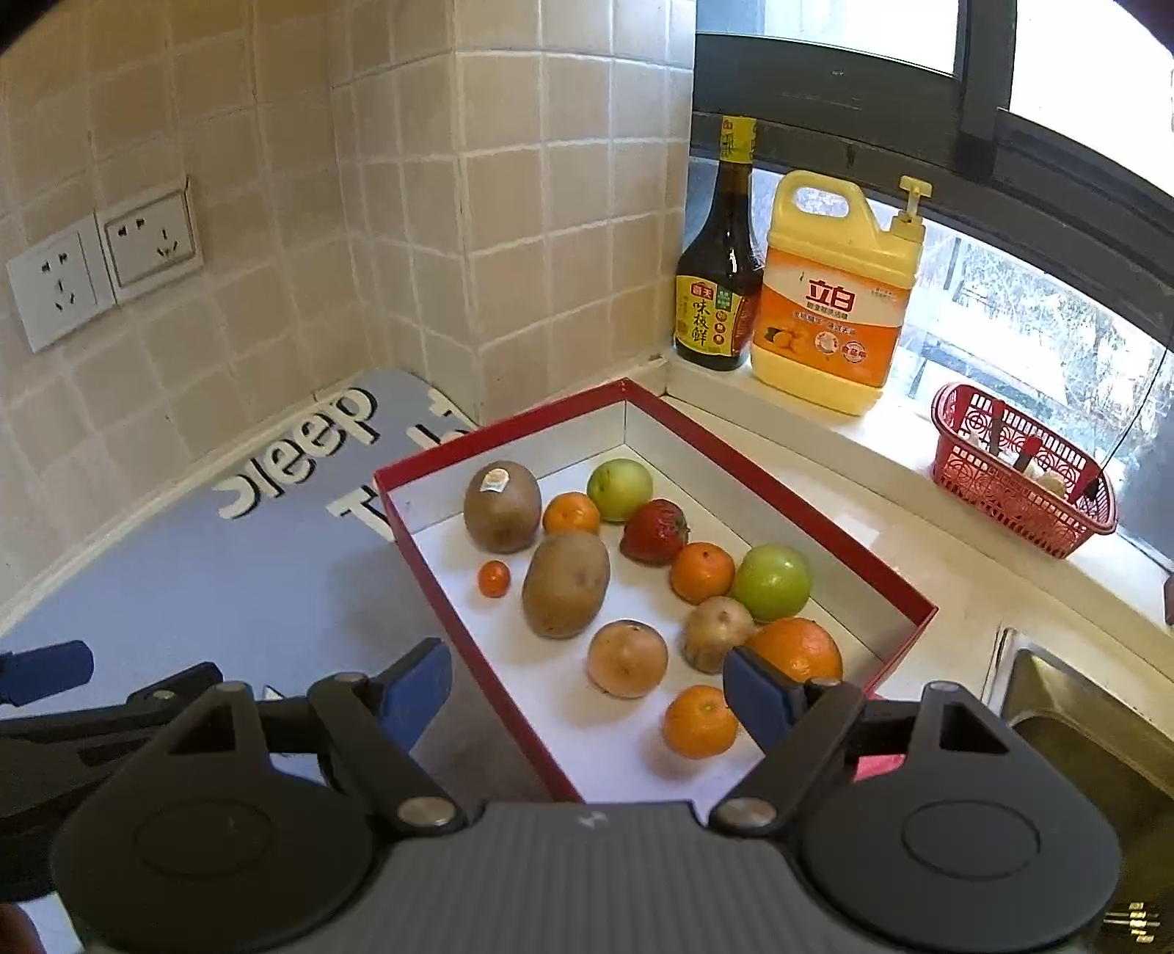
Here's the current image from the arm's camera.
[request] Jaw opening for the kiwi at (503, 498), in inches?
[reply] It's about 2.1in across.
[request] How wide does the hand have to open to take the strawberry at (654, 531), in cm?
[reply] It measures about 4.0cm.
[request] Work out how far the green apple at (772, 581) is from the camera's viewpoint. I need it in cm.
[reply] 31.6cm.
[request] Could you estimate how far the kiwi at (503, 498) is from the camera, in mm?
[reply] 359mm.
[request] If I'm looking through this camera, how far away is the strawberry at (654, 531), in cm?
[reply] About 36.0cm.
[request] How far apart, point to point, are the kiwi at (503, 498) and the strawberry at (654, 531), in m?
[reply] Looks like 0.102m.
